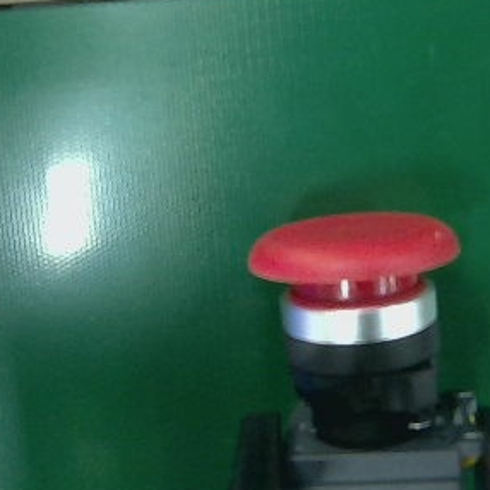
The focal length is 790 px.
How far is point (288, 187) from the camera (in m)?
0.169
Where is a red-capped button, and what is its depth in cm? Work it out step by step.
Location: (338, 249)
Edge pixels: (252, 249), (460, 249)
Size in the image = 460 - 252 = 208 px
Physical size ~ 4.0 cm
Distance = focal length * physical size / size in the image = 790 * 4.0 / 208 = 15.2 cm
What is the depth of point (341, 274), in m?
0.143
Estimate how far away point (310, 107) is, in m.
0.167
